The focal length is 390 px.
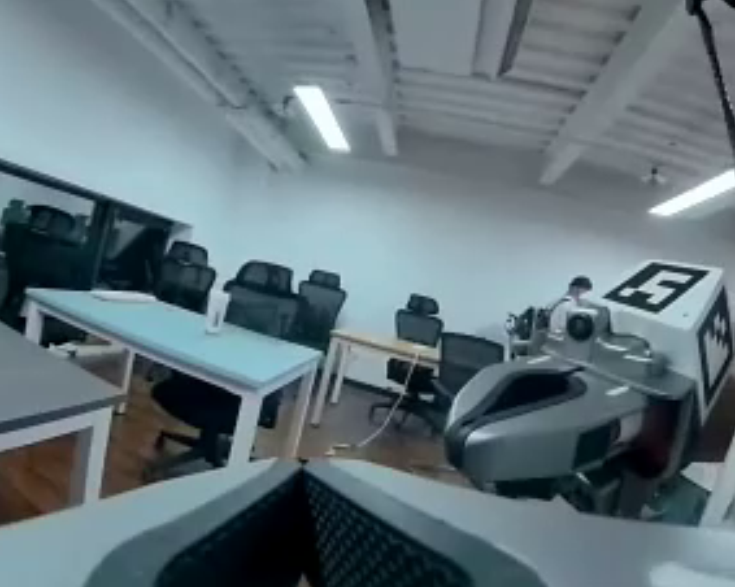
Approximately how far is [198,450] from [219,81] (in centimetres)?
243.2

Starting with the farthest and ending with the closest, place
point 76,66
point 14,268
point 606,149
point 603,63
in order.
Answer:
point 606,149, point 603,63, point 76,66, point 14,268

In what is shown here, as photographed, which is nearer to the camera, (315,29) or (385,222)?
(315,29)

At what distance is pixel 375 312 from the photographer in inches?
154.31

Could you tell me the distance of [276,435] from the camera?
2.234 m

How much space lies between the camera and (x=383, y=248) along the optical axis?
396.2cm

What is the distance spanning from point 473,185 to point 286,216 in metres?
1.980

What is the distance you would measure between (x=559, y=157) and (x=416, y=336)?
78.70 inches

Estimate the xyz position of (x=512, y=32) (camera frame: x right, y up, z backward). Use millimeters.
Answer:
(811, 1344, -1809)

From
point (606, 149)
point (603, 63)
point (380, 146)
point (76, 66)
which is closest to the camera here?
point (76, 66)

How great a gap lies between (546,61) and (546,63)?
29 millimetres

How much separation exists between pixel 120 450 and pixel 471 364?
6.801 feet

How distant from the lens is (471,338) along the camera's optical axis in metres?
2.628

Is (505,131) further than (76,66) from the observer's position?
Yes

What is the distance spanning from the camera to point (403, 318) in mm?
3587

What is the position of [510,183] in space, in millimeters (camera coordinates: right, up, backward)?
(1458, 1090, -3847)

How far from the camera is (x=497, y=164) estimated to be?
3873mm

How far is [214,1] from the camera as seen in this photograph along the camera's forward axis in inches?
85.21

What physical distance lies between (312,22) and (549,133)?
2264 millimetres

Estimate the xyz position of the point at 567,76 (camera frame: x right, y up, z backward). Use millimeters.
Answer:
(1434, 1463, -2426)

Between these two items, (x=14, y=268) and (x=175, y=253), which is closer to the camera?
(x=14, y=268)

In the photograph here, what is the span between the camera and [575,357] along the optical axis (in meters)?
0.233

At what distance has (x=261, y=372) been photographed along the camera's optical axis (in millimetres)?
1220
